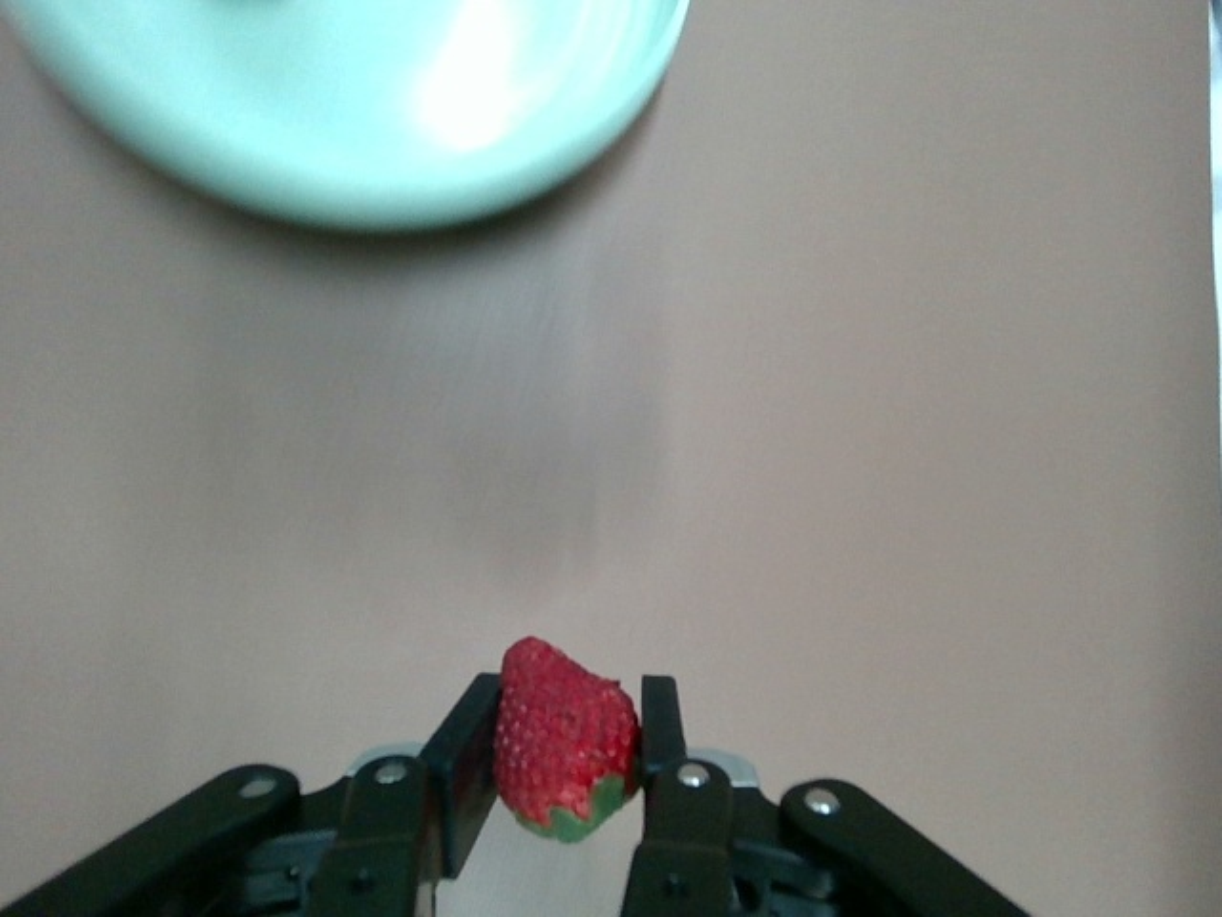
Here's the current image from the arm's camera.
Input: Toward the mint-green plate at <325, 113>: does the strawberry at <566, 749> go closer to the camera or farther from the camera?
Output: Farther
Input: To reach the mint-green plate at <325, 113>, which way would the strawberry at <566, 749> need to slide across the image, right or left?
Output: Left
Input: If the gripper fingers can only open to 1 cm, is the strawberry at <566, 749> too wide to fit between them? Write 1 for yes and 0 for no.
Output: 1
